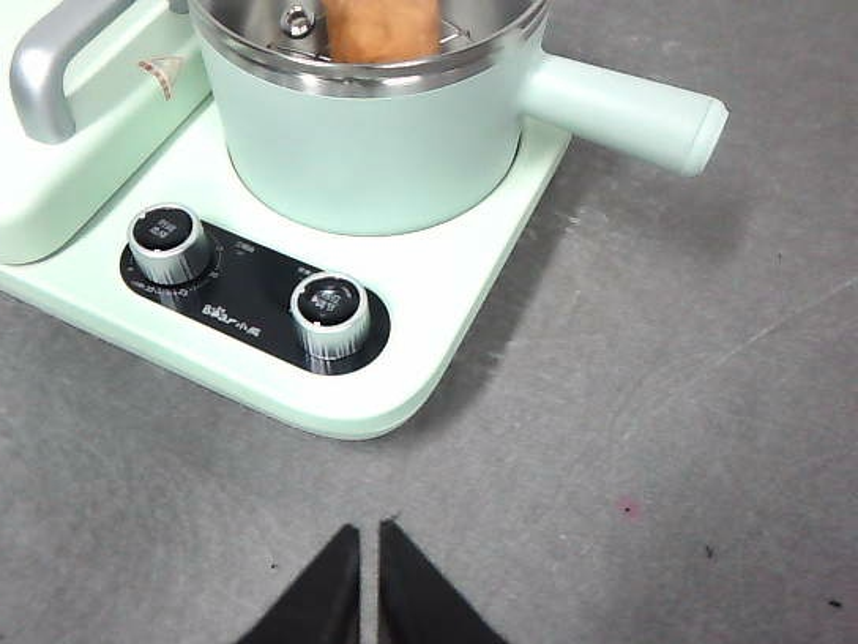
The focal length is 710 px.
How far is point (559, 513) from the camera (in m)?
0.326
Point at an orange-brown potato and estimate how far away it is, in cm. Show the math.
Pixel: (369, 30)
Edges: (328, 31), (439, 31)
Apparent size = 439 - 328 = 111 px
Physical size ~ 4.9 cm
Depth = focal length * physical size / apparent size = 710 * 4.9 / 111 = 31.3 cm
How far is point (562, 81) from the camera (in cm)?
30.0
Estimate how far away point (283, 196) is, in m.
0.338
